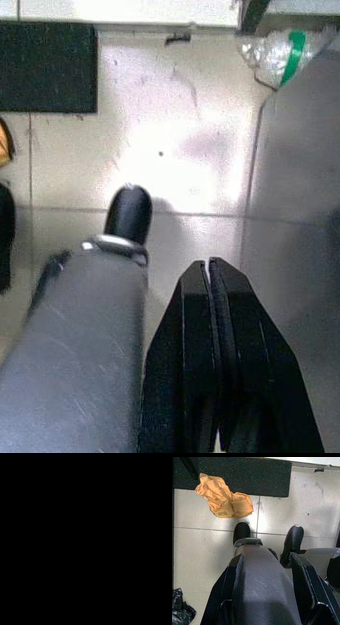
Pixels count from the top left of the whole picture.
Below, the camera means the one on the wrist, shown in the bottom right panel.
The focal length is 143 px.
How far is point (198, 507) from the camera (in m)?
0.570
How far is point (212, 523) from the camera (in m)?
0.585
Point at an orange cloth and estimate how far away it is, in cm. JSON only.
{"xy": [224, 500], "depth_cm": 49.6}
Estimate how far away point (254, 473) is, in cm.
54.3
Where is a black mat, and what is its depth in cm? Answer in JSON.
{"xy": [238, 474], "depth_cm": 53.8}
